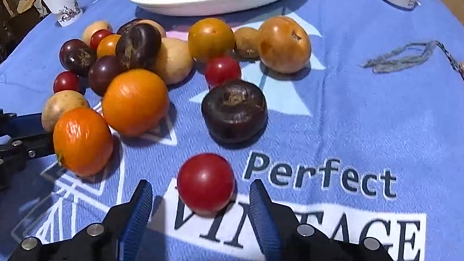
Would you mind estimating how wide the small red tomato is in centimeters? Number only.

3.1

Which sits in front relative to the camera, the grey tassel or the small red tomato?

small red tomato

